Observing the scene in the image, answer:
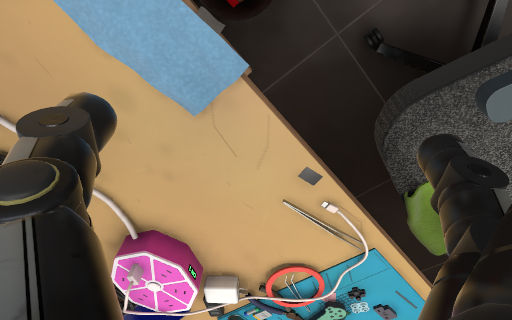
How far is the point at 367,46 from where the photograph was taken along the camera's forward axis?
101.5cm

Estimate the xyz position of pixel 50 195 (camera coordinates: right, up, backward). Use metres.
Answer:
(-0.058, -0.010, -0.092)

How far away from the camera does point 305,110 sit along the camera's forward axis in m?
1.151

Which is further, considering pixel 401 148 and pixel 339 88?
pixel 339 88

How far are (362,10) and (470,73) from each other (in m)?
0.477

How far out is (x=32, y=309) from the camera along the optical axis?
0.065m

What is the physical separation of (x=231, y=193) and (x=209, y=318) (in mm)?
290

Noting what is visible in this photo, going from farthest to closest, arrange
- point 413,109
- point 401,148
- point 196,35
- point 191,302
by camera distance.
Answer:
point 401,148, point 413,109, point 191,302, point 196,35

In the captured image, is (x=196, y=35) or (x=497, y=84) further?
(x=497, y=84)

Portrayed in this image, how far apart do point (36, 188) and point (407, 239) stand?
1615 millimetres

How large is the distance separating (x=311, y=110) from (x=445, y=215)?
1055 mm

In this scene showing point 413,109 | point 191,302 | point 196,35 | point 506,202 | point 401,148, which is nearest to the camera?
point 506,202

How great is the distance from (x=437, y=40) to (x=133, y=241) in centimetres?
101.8

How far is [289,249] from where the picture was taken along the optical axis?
1.487 feet

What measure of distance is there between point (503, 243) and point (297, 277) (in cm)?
45.5

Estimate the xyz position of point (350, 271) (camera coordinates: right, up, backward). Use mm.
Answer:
(134, -159, -466)

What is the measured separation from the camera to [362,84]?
3.558 feet

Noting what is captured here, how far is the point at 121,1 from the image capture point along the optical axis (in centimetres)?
28.2

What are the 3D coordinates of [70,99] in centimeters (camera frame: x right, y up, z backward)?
(-8.3, 2.7, -14.7)

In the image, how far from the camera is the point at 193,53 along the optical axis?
30.4 cm

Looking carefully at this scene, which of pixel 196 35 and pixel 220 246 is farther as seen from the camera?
pixel 220 246

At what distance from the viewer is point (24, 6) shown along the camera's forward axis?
29.2 cm

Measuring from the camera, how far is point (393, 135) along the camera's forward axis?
2.156 feet
